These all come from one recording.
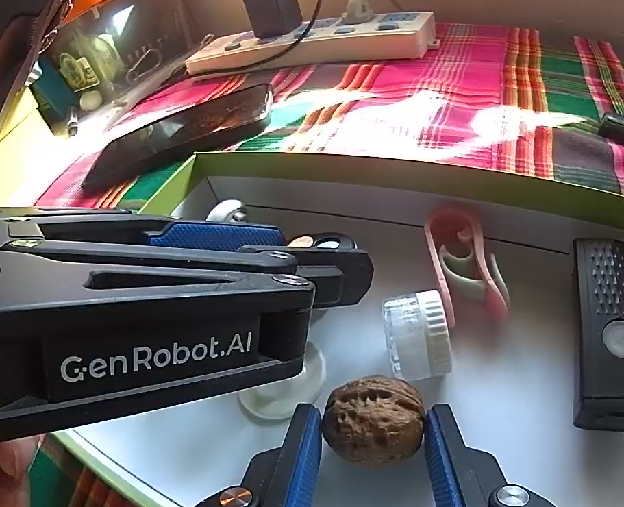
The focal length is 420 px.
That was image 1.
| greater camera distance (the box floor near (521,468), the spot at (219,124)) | the spot at (219,124) |
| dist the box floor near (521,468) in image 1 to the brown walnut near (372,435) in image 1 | 49 millimetres |
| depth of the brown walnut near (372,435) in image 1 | 100 millimetres |
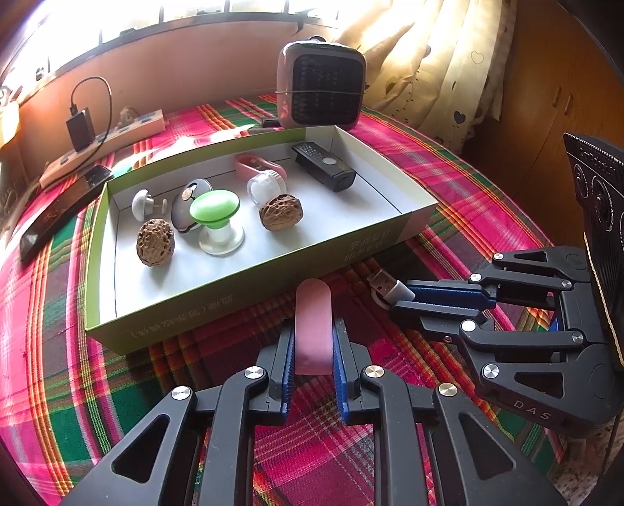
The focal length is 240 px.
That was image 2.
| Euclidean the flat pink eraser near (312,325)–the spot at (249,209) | 115 millimetres |
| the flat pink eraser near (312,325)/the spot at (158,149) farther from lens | the spot at (158,149) |
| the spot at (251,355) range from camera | 118 millimetres |
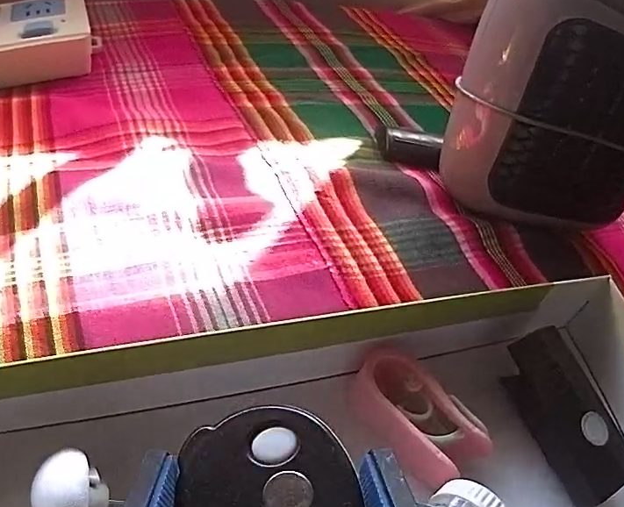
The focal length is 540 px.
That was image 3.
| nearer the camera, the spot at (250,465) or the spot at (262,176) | the spot at (250,465) |
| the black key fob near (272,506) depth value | 104 millimetres |
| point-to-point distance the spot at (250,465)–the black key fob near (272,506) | 10 millimetres |
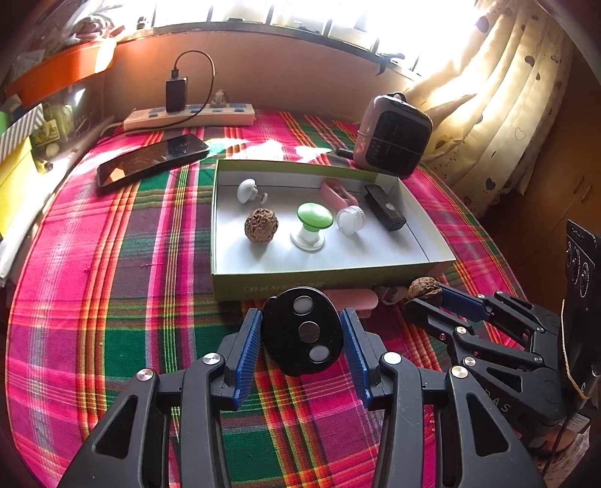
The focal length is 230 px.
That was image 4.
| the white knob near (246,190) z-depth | 217 millimetres |
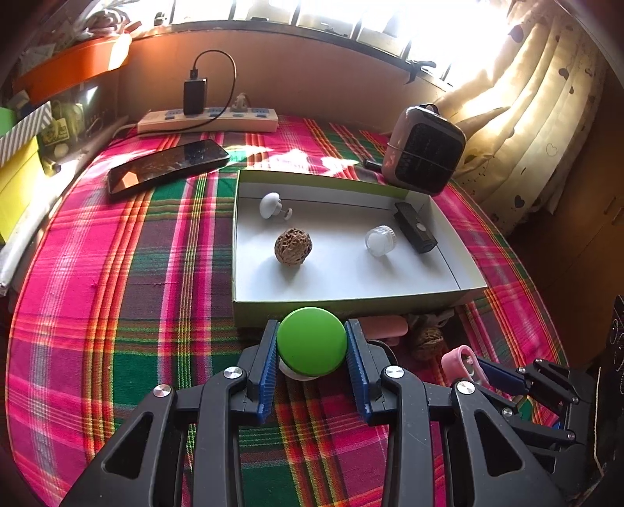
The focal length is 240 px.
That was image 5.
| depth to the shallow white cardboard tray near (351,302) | 152 millimetres |
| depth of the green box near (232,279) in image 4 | 142 millimetres |
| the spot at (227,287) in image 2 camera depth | 107 millimetres |
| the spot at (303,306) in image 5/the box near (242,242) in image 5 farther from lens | the box near (242,242) in image 5 |
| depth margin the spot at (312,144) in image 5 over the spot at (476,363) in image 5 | 243 millimetres |
